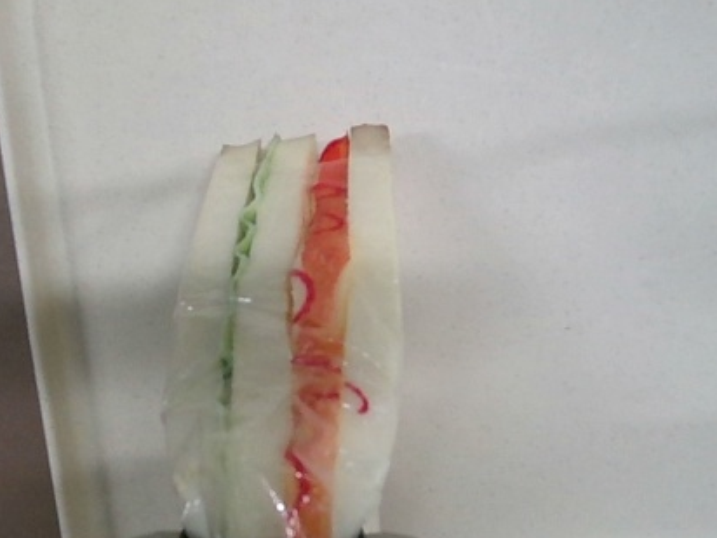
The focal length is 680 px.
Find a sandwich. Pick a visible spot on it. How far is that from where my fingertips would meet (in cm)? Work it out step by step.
Where the fingertips would meet: pixel (281, 502), depth ≈ 16.3 cm
Sandwich: pixel (286, 382), depth ≈ 14.1 cm
Ahead = object depth − fingertip depth = 14.1 − 16.3 = -2.2 cm
Right of the fingertips ≈ 0.3 cm
Down from the fingertips ≈ -3.2 cm
Distance = √(ahead² + right² + down²) = √((-2.2)² + 0.3² + (-3.2)²) = 3.9 cm
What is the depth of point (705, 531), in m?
0.22
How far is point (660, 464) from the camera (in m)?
0.21
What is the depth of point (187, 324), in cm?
15.8
